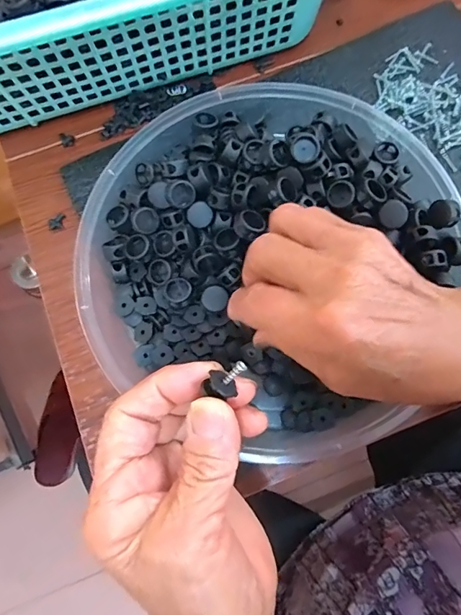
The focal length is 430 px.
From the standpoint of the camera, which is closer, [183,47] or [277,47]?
[183,47]

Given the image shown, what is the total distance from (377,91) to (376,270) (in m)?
0.205

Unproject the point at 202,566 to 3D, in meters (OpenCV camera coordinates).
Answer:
(-0.010, 0.092, 0.155)

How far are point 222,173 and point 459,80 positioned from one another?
0.664 feet

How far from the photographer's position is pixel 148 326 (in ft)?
0.897

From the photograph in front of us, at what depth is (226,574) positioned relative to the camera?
15.9cm

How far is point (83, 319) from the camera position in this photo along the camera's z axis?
25.3 cm

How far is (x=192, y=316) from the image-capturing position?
0.272 metres

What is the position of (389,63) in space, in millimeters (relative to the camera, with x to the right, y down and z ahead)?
(122, -188, 321)

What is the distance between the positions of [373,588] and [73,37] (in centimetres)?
39.2

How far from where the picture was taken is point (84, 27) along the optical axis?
251mm

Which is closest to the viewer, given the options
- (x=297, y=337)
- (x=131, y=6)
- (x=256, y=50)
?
(x=297, y=337)

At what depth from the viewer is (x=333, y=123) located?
0.284 m

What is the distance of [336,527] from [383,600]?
9.7cm

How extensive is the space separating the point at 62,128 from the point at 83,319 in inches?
6.75

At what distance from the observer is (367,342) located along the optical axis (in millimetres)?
173

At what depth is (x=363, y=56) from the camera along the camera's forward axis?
328mm

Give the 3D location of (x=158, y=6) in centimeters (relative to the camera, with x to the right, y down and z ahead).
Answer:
(-4.3, -18.0, 25.5)

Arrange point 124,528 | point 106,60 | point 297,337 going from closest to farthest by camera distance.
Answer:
point 124,528, point 297,337, point 106,60

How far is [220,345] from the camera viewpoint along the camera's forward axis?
0.271 m

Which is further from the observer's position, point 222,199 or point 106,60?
point 106,60

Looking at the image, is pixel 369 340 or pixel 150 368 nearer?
pixel 369 340

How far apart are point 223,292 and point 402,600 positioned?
0.742 feet
